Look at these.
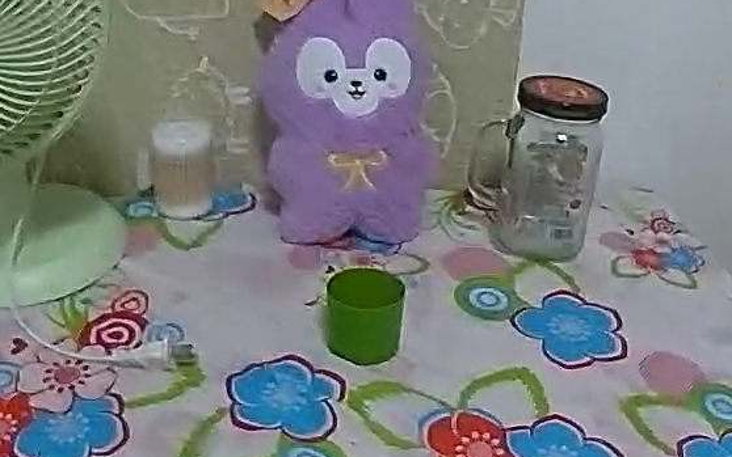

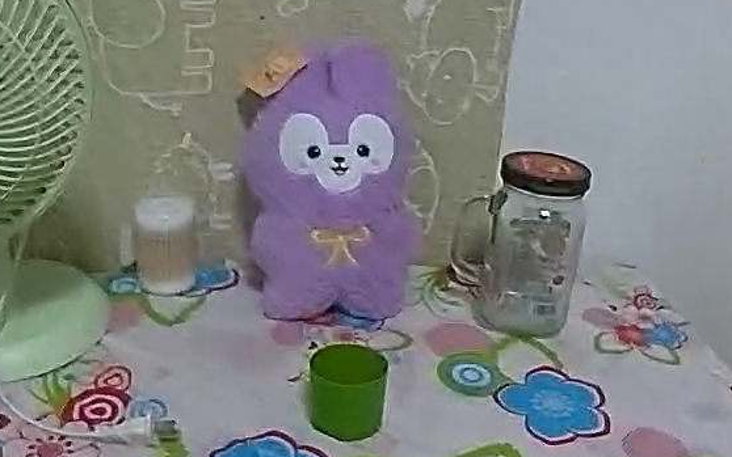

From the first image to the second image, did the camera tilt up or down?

up

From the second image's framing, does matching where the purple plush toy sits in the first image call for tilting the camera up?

no

